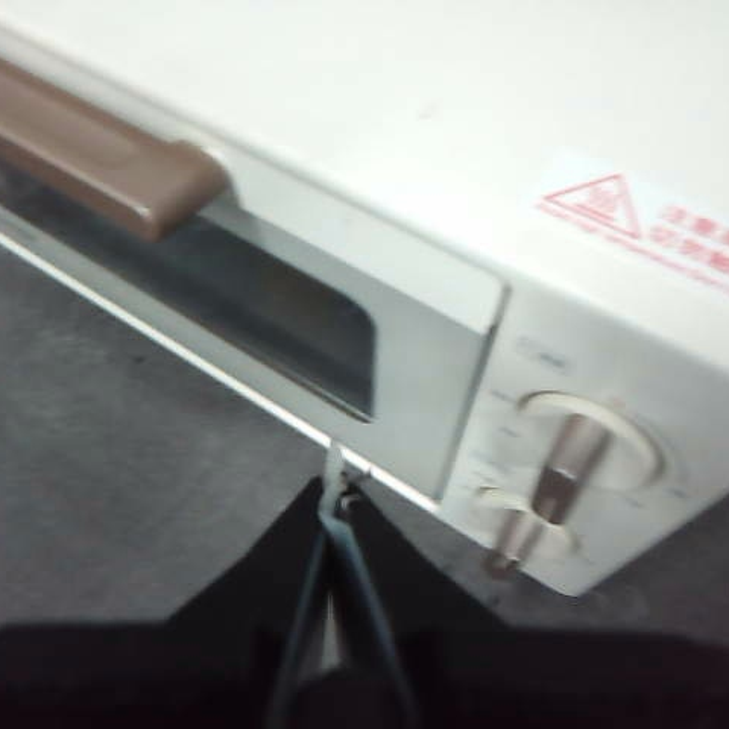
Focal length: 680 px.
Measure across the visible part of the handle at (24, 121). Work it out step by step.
Physical size ≈ 2.4 cm
Edge pixels: (6, 159), (44, 82)
Size in the image = √((44 − 6)² + (159 − 82)²) = 86 px
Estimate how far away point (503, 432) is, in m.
0.197
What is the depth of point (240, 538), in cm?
31.5
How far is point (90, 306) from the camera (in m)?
0.380
